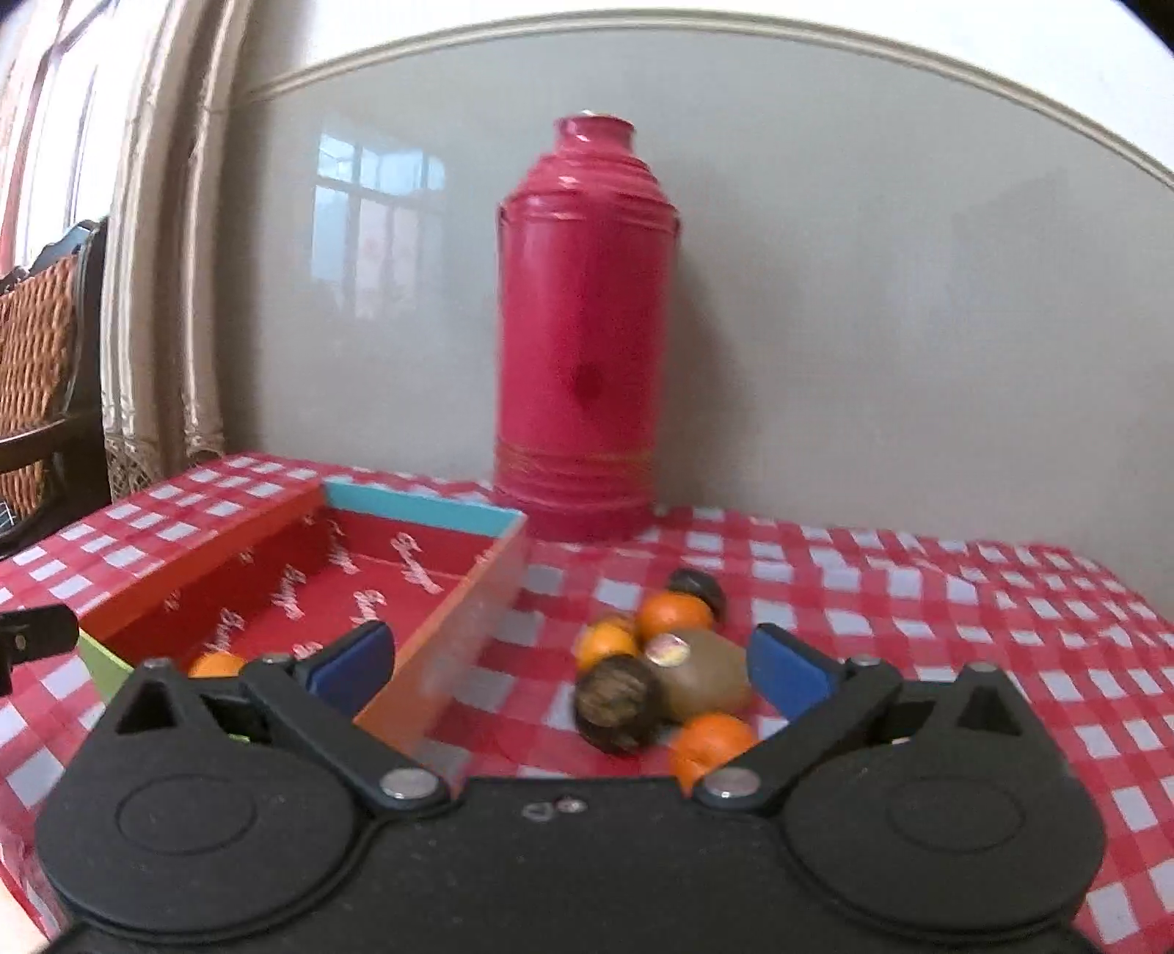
<question>Planning a pinch grasp on the tall red thermos at (584, 338): how wide is it in centimeters? Round it. Number only.</question>
<answer>14</answer>
<question>how far between the dark round fruit at (617, 703) and the kiwi at (705, 676)
Measure in centimeters. Round it. Number only.</question>
<answer>4</answer>
<question>Can you tell how far the dark round fruit at (617, 703) is from the camera in centimeters? Round it. Number only.</question>
<answer>23</answer>
<question>hey which is further back, the shallow cardboard box at (456, 632) or the tall red thermos at (584, 338)</question>
<answer>tall red thermos</answer>
